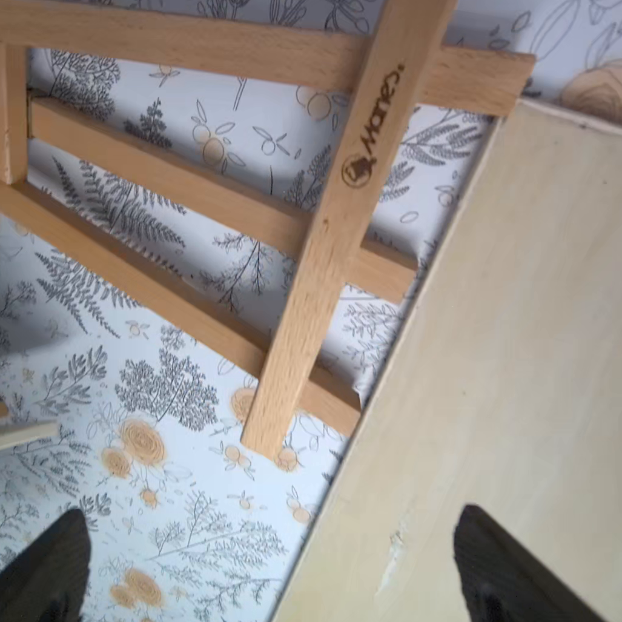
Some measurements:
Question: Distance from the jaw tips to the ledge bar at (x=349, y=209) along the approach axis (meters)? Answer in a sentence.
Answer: In the gripper's forward direction, the gap from the tips to the ledge bar at (x=349, y=209) measures 0.089 meters.

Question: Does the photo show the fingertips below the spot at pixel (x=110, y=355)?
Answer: Yes.

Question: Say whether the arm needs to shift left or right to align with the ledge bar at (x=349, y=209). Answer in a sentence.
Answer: From the hand's current position, the ledge bar at (x=349, y=209) is to the right.

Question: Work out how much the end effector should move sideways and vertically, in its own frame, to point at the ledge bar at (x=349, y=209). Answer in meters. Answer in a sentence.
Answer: The sideways and vertical offset from the gripper's axis to the ledge bar at (x=349, y=209) is 0.029 meters to the right and 0.047 meters up.

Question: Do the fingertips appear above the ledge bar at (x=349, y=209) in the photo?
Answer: No.

